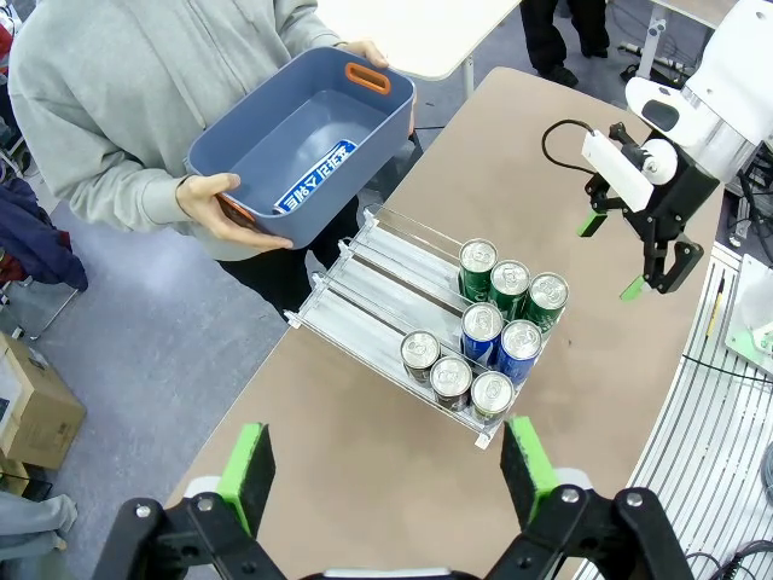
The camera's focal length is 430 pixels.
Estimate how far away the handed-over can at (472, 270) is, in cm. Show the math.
Actual size ≈ 4.0 cm
Edge pixels: (460, 270), (490, 270)
Apparent size = 490 - 460 = 30 px
Depth = focal length × actual size / apparent size = 430 × 4.0 / 30 = 57.3 cm
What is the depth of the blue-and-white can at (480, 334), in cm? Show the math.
Actual size ≈ 4.8 cm
Edge pixels: (461, 334), (500, 334)
Apparent size = 500 - 461 = 39 px
Depth = focal length × actual size / apparent size = 430 × 4.8 / 39 = 52.9 cm
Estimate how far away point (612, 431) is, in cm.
56.8
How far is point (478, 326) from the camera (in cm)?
52.6
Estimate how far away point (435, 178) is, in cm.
80.8
